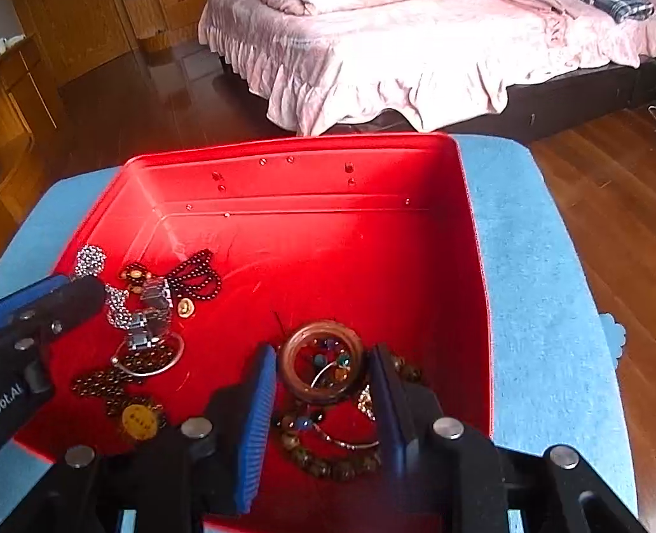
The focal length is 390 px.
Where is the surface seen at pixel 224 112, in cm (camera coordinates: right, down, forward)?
(-49.4, -73.4, 171.5)

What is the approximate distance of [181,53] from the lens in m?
2.638

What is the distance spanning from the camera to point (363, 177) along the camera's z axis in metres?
0.268

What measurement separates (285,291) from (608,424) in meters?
0.218

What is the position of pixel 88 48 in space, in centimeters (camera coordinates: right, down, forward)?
(-222.1, -201.3, 269.6)

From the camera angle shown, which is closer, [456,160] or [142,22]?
[456,160]

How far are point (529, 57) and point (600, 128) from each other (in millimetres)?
569

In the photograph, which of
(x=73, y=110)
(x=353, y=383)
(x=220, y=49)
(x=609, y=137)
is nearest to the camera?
(x=353, y=383)

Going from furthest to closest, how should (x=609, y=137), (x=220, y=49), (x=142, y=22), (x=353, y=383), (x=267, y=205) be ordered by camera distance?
(x=142, y=22), (x=220, y=49), (x=609, y=137), (x=267, y=205), (x=353, y=383)

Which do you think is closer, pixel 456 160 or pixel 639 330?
pixel 456 160

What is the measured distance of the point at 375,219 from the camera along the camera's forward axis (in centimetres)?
28.3

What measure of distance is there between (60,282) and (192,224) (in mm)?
165

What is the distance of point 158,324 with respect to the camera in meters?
0.217

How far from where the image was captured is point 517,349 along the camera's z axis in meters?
0.204

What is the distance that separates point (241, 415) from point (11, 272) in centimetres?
40.0

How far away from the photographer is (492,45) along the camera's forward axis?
32.35 inches

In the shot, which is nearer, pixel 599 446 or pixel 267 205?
pixel 599 446

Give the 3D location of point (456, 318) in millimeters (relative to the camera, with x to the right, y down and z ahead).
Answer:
(73, 29, 211)

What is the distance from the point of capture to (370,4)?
0.870 m

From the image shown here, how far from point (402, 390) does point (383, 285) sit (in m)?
0.157

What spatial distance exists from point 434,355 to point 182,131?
5.759 feet

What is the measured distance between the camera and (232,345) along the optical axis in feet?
0.767

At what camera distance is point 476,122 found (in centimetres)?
94.8
